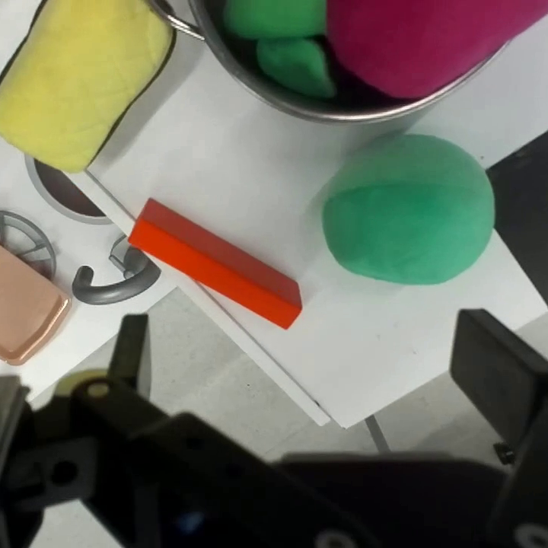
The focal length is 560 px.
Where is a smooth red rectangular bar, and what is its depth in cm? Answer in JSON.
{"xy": [215, 262], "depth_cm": 26.2}
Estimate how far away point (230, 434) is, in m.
1.403
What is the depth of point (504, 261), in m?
0.275
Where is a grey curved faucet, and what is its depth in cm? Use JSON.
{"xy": [122, 293], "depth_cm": 55.8}
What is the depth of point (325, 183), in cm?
26.9
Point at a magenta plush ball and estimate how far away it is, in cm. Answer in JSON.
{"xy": [425, 46], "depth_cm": 17.4}
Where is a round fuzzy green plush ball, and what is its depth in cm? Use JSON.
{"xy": [408, 220], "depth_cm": 21.6}
